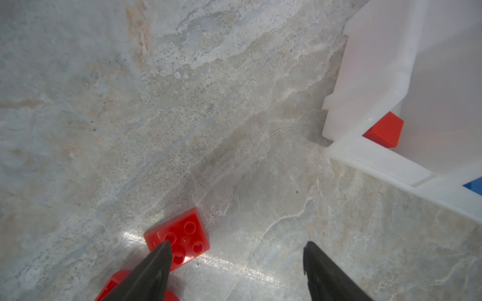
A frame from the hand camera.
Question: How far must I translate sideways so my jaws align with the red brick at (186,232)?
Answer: 39 mm to the left

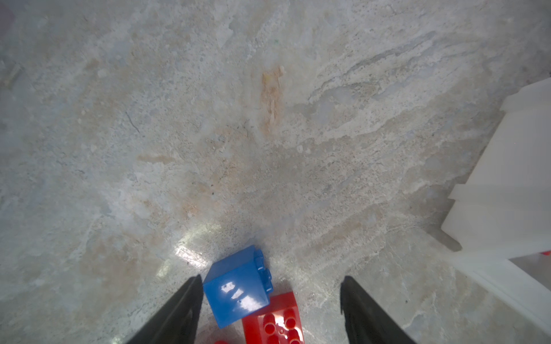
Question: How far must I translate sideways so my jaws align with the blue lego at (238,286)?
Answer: 22 mm to the left

